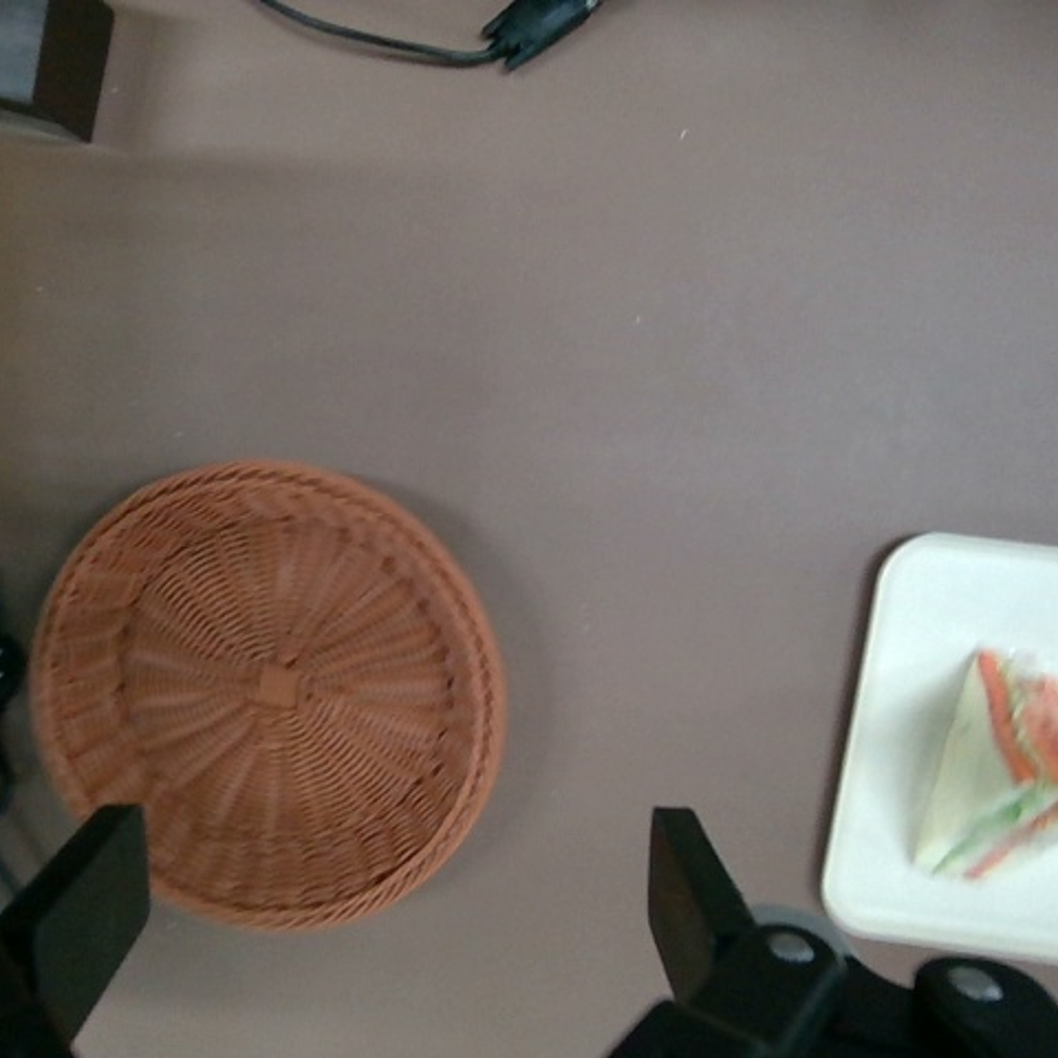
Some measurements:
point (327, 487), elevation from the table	57 mm.
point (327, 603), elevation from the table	19 mm.
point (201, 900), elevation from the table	51 mm.
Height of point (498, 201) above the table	0 mm.
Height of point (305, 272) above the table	0 mm.
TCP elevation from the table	393 mm.
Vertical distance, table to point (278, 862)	24 mm.
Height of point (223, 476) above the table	57 mm.
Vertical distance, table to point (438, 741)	15 mm.
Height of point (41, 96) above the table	54 mm.
